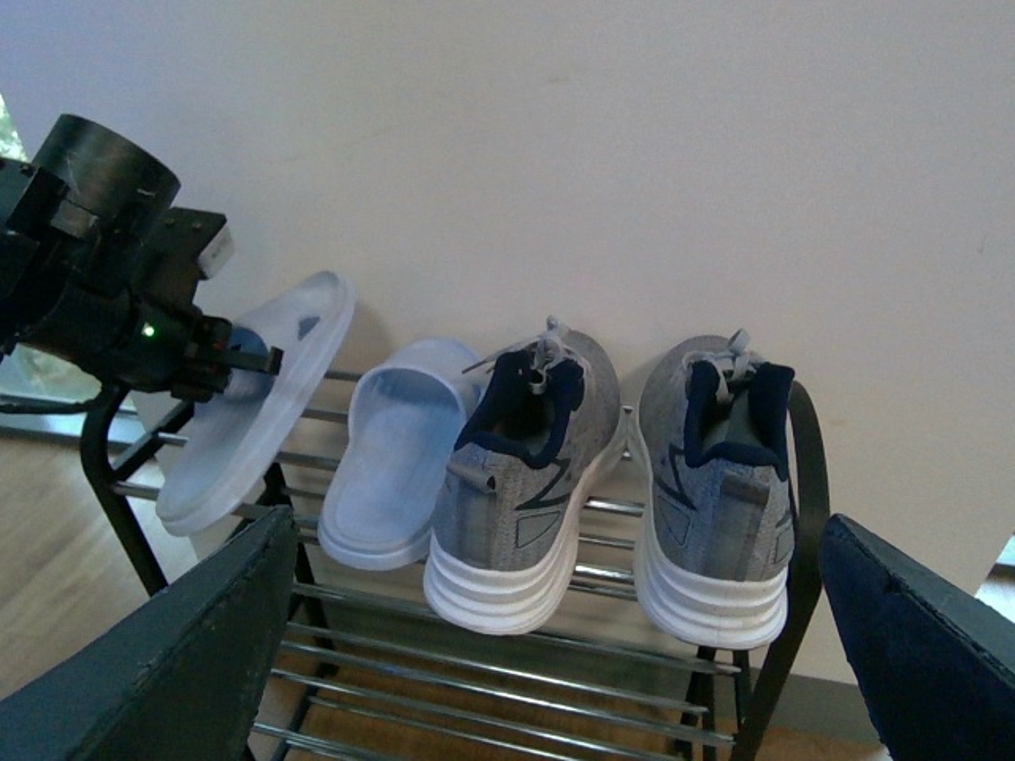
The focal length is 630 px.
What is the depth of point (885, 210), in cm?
45.2
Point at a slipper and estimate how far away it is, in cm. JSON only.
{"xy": [305, 313], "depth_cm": 45.9}
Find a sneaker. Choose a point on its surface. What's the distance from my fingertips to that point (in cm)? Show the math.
Where the fingertips would meet: at (557, 530), depth: about 10.0 cm
Sneaker: at (714, 550), depth: about 30.5 cm
Ahead = object depth - fingertip depth = 30.5 - 10.0 = 20.5 cm
Right of the fingertips: about 9.2 cm
Down from the fingertips: about 5.6 cm
Distance = sqrt(ahead^2 + right^2 + down^2) = sqrt(20.5^2 + 9.2^2 + 5.6^2) = 23.2 cm
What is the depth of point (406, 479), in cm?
44.1
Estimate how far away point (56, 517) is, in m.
1.177
